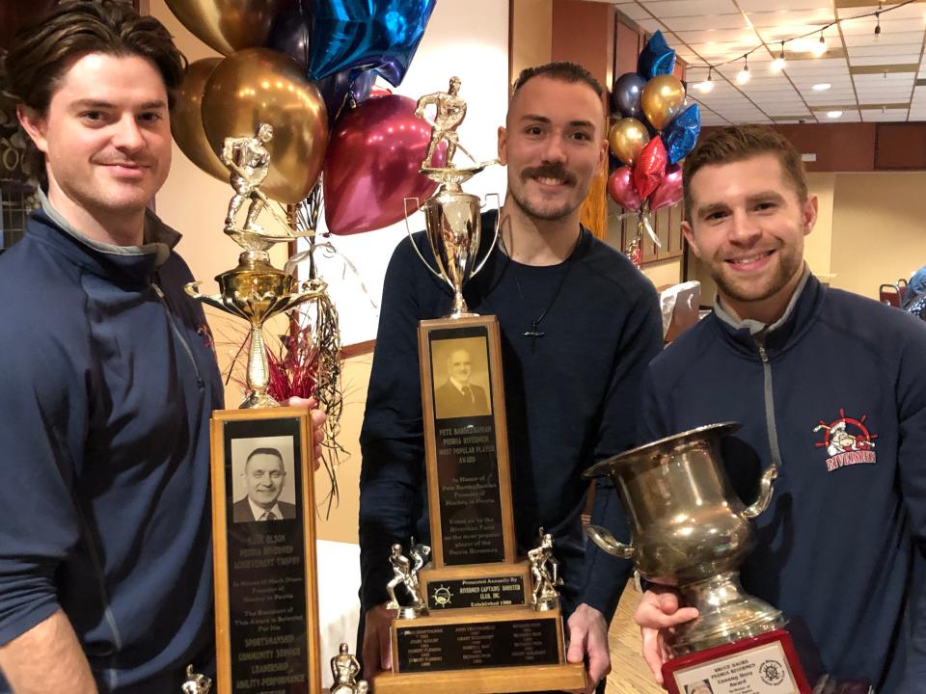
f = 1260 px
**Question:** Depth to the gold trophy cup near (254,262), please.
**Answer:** The estimated depth of the gold trophy cup near (254,262) from the camera is 1.54 m.

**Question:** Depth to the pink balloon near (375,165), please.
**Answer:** The estimated depth of the pink balloon near (375,165) from the camera is 2.26 m.

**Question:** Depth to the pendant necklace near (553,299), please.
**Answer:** The estimated depth of the pendant necklace near (553,299) from the camera is 1.84 m.

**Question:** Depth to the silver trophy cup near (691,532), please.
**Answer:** The estimated depth of the silver trophy cup near (691,532) from the camera is 1.57 m.

